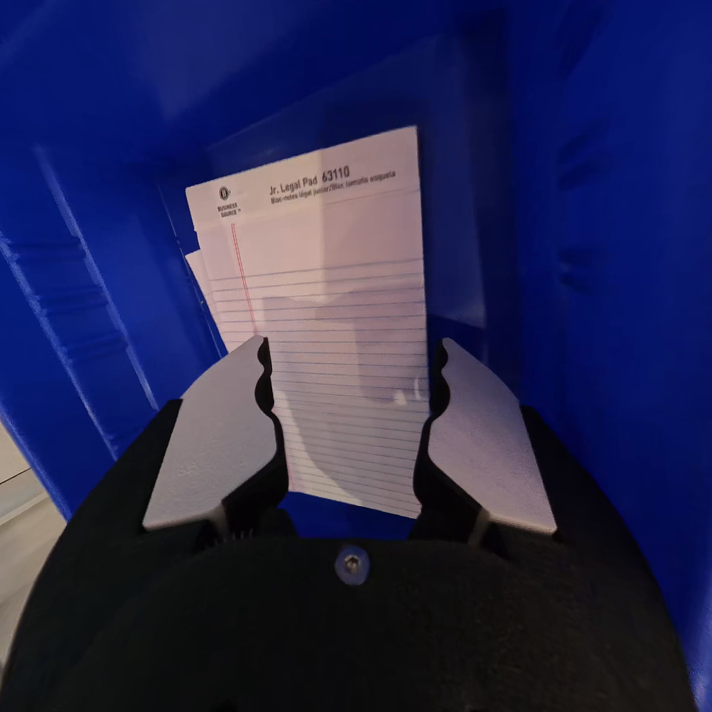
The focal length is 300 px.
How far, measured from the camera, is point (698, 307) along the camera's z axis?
3.9 centimetres

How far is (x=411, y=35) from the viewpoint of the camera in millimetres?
108

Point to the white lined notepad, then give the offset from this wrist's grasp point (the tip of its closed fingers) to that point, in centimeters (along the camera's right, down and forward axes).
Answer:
(327,308), offset (-1.4, -1.8, 1.7)

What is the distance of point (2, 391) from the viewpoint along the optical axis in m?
0.117

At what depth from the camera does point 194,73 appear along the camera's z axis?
105 millimetres

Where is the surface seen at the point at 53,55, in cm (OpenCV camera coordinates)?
(-9.0, -8.9, 8.8)

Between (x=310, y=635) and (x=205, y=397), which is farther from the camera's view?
(x=205, y=397)

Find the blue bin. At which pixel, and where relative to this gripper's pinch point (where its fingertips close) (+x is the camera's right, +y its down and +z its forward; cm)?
(115, 269), offset (-11.9, -3.5, 0.5)

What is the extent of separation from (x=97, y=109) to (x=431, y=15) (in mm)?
125

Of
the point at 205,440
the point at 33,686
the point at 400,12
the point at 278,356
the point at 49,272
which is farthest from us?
the point at 278,356

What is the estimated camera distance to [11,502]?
1.541 m

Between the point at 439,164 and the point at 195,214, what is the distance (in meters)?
0.132

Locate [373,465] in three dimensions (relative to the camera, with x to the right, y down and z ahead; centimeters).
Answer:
(1.1, 6.9, 18.8)

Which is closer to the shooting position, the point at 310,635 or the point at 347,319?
the point at 310,635

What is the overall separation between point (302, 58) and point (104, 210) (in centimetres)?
11.5

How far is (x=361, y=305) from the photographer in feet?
0.505

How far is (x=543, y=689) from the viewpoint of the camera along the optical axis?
3.8 cm

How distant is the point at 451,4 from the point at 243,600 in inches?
6.67

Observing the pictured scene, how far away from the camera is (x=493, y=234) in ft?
0.407
